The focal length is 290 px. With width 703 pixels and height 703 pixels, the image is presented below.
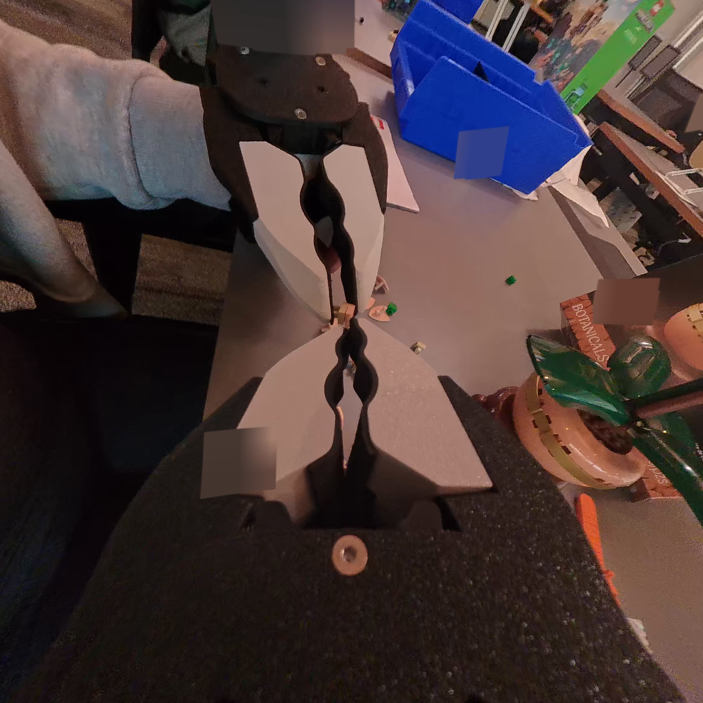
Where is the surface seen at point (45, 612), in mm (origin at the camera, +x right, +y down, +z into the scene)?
(-189, 161, 182)

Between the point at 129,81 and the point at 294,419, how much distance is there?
0.785 feet

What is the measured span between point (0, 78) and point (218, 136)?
165 millimetres

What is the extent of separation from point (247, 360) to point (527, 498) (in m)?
0.17

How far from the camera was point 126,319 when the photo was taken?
12.74 inches

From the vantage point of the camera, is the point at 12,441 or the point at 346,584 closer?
the point at 346,584

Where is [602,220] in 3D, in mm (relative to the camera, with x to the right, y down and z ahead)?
(519, -271, 611)

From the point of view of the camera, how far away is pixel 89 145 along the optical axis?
192 millimetres

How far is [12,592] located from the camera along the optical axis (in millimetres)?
176

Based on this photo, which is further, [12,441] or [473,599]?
[12,441]

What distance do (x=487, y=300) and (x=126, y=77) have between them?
1.127 ft

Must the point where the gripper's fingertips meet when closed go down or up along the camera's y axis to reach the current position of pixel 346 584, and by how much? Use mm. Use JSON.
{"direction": "down", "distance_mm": 47}

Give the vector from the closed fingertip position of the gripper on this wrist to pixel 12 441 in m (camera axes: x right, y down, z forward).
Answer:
(-0.211, 0.067, 0.042)

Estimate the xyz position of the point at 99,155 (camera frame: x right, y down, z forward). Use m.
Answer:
(-0.166, -0.130, 0.195)

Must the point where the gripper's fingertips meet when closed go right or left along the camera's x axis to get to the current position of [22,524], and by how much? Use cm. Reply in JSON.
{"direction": "left", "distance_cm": 20.4}

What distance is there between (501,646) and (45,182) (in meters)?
0.33

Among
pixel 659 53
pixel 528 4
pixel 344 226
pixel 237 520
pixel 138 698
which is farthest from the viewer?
pixel 659 53

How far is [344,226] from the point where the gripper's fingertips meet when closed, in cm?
5.1

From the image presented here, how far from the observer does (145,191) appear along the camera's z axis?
0.696 ft

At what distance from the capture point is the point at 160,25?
0.71 meters

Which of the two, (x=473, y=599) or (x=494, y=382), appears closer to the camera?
(x=473, y=599)

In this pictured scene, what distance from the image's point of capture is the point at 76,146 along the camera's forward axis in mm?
192

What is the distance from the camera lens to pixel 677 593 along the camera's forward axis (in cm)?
23.3

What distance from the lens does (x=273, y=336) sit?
0.683 feet

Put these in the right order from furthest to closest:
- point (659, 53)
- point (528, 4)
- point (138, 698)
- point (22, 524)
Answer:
point (659, 53)
point (528, 4)
point (22, 524)
point (138, 698)

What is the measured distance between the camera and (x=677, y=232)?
1407 mm

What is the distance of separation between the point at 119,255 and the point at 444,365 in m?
0.39
